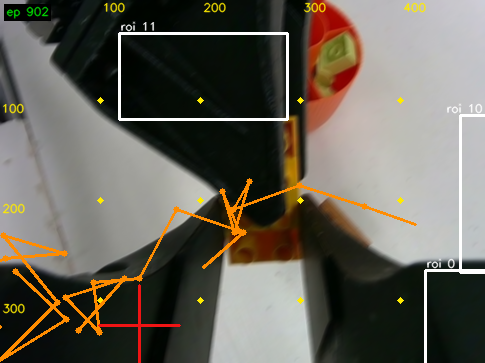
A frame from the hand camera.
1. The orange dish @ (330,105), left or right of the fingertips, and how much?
Right 6 centimeters
